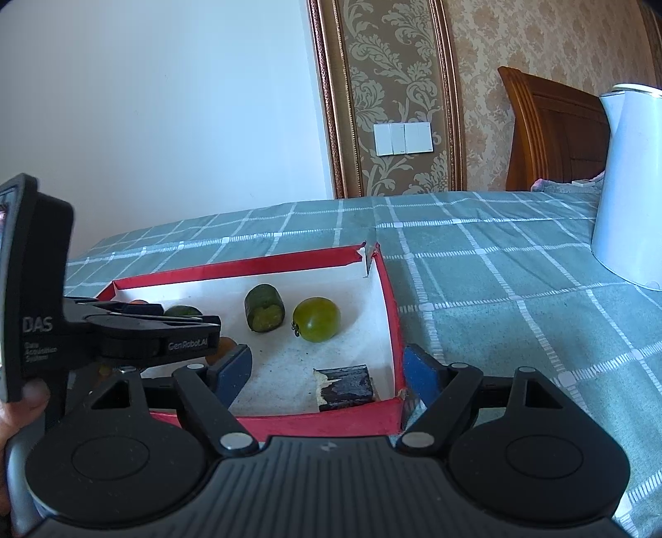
Prompt: From where this photo was taken, how far away is the spot at pixel (188, 192)?
Response: 32.2 inches.

Prompt: Could you estimate how far the spot at pixel (334, 320) is from the camera?
Response: 9.0 inches.

Prompt: Which has more distance from the camera: the spot at pixel (95, 402) or the spot at pixel (315, 243)?
Response: The spot at pixel (315, 243).

